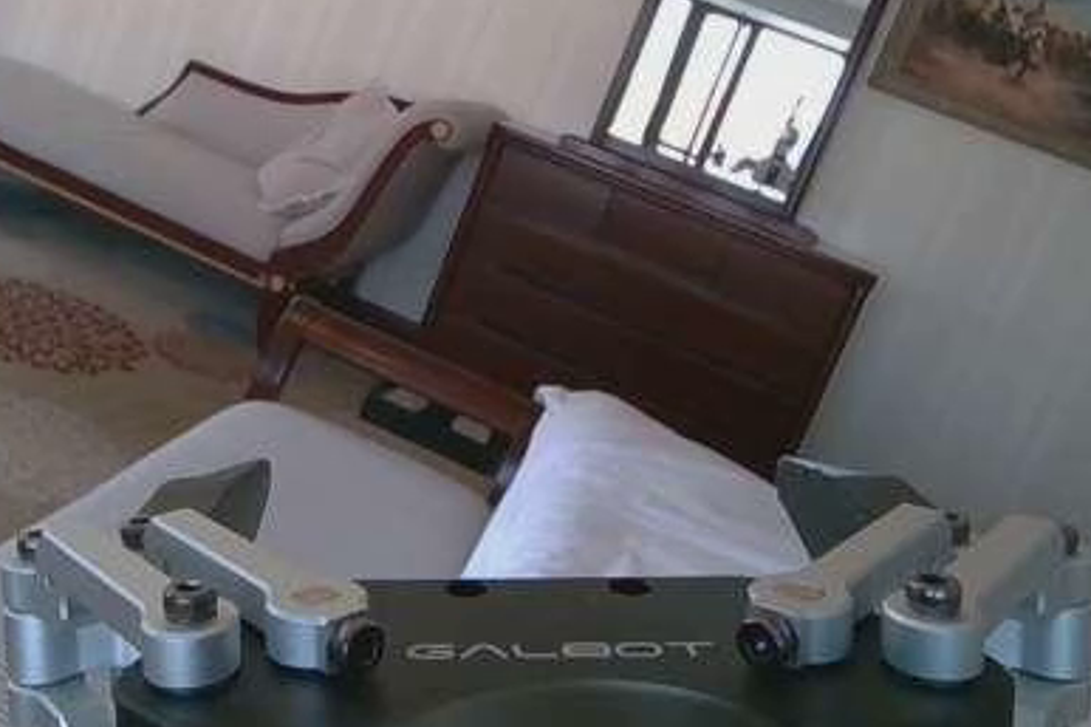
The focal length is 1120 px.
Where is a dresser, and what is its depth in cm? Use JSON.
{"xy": [609, 275], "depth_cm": 324.6}
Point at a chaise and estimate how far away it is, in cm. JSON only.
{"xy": [173, 168], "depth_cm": 335.9}
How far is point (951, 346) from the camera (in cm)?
351.3
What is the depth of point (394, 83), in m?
3.828
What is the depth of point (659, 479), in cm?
154.0
